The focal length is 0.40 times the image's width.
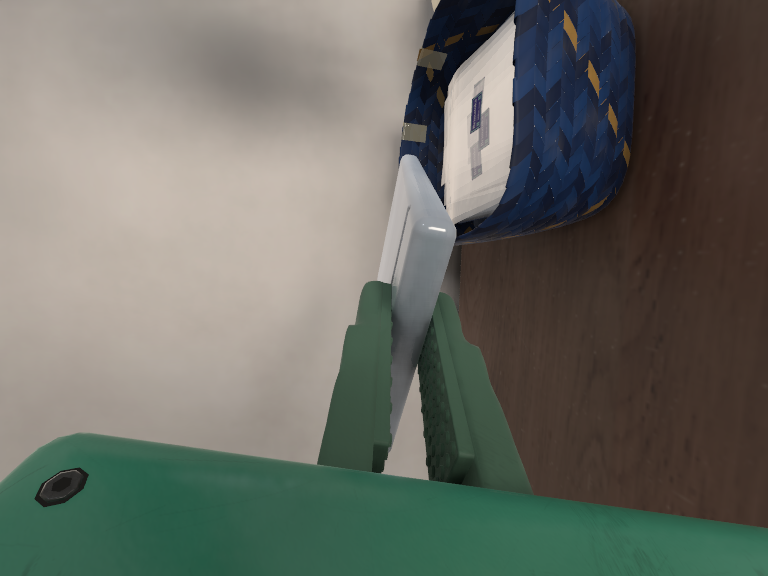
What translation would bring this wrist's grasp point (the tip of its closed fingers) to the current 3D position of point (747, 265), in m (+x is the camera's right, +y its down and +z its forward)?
(0.215, -0.015, 0.054)

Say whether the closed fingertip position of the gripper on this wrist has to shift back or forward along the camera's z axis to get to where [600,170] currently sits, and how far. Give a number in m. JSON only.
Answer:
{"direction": "forward", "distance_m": 0.105}

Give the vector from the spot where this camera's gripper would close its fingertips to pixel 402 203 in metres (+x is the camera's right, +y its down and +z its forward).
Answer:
(0.000, -0.039, 0.002)

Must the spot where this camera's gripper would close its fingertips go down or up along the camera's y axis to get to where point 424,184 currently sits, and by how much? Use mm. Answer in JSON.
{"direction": "up", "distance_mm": 45}

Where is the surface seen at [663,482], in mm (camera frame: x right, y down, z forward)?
(210, 146, 246)

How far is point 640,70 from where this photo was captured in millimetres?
261

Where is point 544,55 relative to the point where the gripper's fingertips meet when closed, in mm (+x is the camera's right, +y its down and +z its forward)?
(98, -155, 70)

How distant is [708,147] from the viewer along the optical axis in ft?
0.719

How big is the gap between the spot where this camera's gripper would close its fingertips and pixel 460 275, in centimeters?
40.9

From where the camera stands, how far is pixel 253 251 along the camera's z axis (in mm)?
457

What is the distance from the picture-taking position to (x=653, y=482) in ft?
0.828

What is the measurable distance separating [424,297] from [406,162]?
0.423 ft

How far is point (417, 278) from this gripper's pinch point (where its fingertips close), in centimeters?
4.8

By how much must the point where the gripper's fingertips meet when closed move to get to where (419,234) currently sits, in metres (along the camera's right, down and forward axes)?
(0.002, -0.016, -0.054)

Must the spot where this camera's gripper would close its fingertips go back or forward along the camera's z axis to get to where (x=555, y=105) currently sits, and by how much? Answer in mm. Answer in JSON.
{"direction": "forward", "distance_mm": 76}

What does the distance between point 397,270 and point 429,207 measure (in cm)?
2.5

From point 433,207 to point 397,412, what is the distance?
0.077m

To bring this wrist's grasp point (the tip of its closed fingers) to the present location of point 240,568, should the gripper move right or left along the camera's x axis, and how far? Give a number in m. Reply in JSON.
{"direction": "left", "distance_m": 0.023}

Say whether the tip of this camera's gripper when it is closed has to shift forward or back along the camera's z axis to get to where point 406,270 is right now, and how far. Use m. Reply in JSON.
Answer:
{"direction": "back", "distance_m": 0.047}

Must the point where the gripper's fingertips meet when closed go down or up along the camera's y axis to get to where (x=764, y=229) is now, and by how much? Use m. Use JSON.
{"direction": "up", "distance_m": 0.036}
